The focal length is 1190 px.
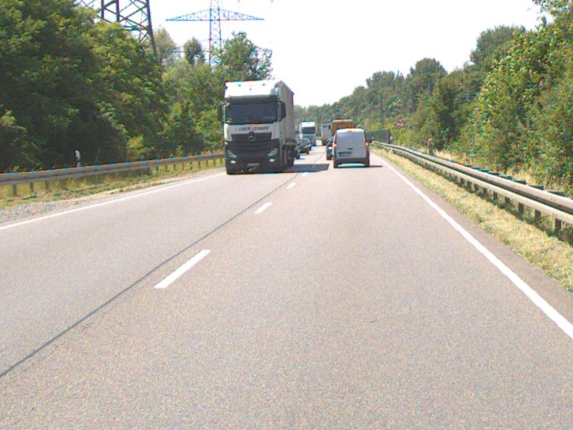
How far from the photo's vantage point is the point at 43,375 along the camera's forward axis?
25.7 ft

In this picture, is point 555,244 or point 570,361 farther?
point 555,244

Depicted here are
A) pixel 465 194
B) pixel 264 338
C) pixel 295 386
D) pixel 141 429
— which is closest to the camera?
pixel 141 429

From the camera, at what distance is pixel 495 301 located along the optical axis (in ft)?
36.3

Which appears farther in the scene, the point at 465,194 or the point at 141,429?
the point at 465,194

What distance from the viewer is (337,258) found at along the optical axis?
15047 mm

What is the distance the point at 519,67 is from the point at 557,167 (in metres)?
11.5

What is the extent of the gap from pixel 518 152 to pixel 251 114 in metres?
18.3

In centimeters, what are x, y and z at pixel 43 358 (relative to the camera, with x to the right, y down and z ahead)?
(-165, 93, 839)

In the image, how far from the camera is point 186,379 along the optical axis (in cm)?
765

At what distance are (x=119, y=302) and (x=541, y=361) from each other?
444cm

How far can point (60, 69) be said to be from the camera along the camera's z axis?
53.5 metres

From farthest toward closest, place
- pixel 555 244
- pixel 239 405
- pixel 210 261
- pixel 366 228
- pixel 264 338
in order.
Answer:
pixel 366 228, pixel 555 244, pixel 210 261, pixel 264 338, pixel 239 405

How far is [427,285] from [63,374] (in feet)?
17.8

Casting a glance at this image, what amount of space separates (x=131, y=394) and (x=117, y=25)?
72.1 m

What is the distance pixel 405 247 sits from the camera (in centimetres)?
1643

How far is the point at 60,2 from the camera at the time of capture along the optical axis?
64978 millimetres

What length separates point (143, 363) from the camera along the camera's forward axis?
8.26m

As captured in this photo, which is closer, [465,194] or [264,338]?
[264,338]

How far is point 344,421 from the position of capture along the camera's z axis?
21.4 feet

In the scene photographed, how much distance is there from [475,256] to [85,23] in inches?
2125

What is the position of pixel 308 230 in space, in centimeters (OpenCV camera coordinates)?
(36, 24, 1931)

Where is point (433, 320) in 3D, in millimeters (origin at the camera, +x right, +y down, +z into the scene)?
(1231, 840, 9965)
